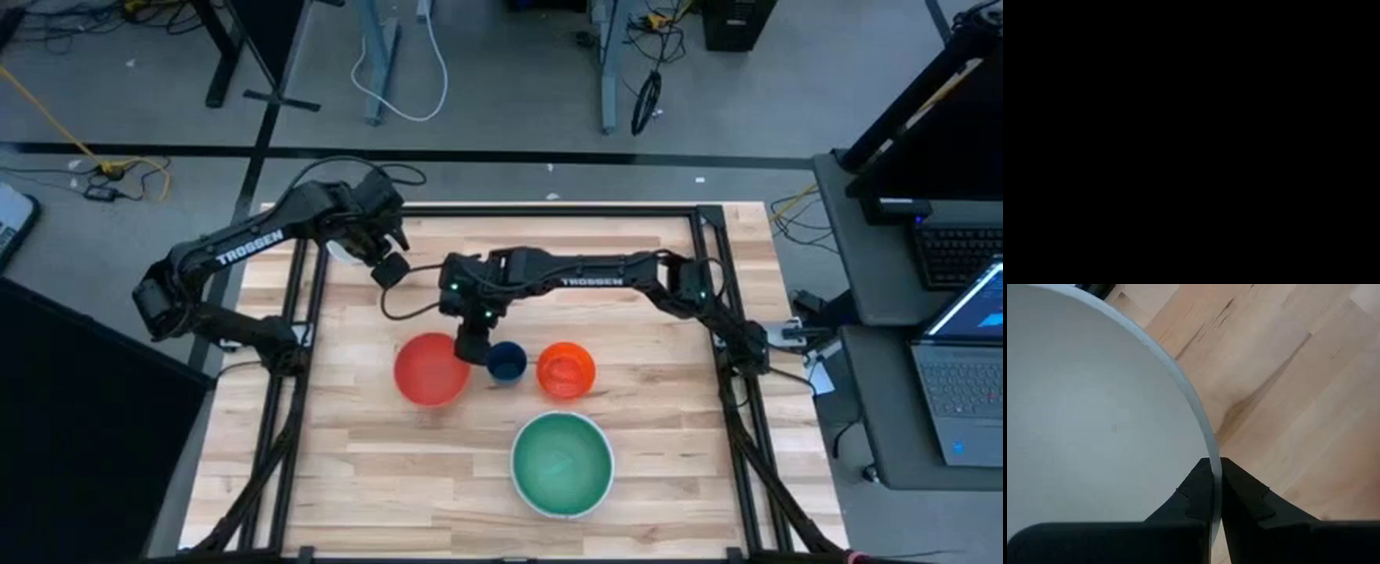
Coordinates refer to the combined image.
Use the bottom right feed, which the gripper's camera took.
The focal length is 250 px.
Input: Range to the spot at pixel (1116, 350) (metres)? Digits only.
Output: 0.108
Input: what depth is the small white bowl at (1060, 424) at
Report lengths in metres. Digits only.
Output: 0.135
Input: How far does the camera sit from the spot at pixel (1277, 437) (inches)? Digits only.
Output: 10.0
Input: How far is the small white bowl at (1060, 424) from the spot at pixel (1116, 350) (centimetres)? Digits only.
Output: 5.7
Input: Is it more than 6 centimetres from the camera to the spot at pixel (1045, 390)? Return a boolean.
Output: true
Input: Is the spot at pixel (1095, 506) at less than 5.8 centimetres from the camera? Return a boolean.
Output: false
